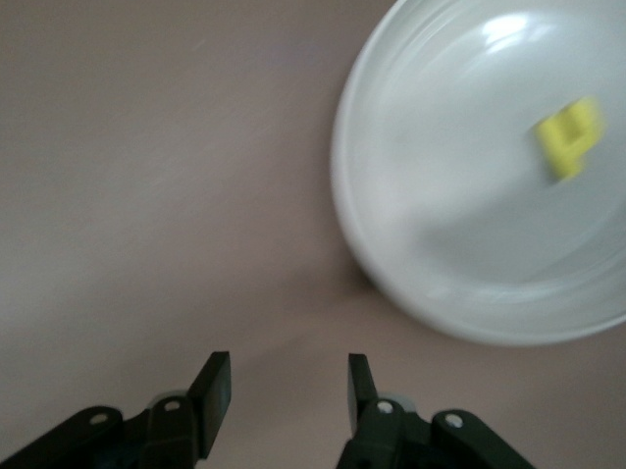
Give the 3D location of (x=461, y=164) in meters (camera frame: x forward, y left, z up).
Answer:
(0.204, -0.080, 0.038)

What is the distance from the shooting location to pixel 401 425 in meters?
0.11

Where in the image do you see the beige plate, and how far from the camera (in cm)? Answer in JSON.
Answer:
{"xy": [391, 245], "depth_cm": 21.0}

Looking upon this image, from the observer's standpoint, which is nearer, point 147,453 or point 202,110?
point 147,453

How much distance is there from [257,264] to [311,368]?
0.08m

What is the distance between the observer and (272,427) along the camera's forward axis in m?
0.27

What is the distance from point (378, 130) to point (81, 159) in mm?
178

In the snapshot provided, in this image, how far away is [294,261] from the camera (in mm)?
234

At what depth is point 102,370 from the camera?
0.893 ft

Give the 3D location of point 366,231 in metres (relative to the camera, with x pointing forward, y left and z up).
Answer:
(0.201, -0.028, 0.002)

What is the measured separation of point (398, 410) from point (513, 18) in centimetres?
18.7

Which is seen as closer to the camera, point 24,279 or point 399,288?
point 399,288

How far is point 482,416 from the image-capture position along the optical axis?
24.8 centimetres

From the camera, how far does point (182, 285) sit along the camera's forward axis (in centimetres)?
24.6

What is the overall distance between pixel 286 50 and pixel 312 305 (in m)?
0.15

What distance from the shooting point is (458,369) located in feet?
0.79

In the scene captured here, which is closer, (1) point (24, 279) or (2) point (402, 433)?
(2) point (402, 433)

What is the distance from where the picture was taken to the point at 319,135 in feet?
0.70
